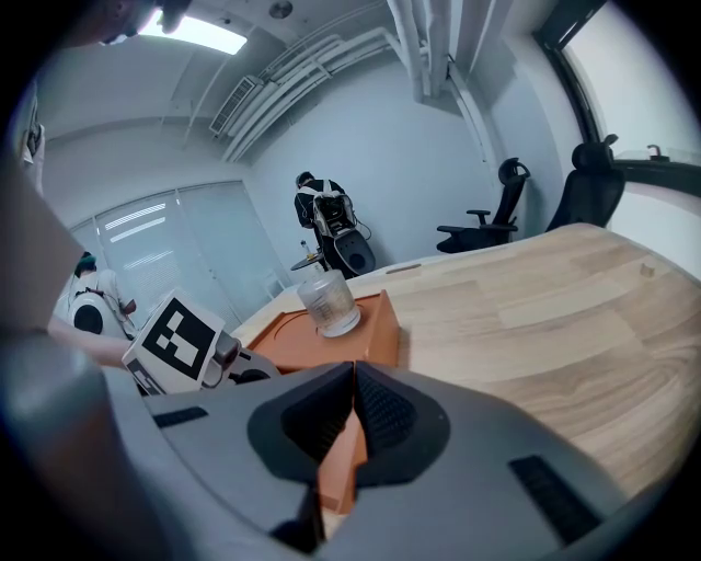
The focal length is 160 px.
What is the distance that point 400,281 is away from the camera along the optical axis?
1.492ft

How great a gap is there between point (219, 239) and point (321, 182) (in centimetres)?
158.2

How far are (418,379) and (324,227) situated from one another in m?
1.41

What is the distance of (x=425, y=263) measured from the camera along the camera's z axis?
496mm

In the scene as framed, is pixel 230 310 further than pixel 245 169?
No

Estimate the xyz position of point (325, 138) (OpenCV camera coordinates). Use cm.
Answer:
(-34.5, -178.4, 169.1)

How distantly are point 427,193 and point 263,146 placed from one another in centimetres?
253.4

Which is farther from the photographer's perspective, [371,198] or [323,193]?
[371,198]

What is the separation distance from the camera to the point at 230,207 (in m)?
1.97

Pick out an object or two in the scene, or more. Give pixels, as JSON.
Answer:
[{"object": "table", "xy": [548, 330]}]

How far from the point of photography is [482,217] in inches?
49.42

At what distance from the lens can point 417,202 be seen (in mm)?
1684

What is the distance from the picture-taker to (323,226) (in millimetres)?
1363

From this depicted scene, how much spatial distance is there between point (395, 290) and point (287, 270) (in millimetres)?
2587

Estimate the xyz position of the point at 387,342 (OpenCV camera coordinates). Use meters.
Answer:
(0.044, 0.081, 0.205)

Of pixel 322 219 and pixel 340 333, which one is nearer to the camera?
pixel 340 333

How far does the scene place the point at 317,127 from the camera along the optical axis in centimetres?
165.8

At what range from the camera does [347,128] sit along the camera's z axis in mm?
1564
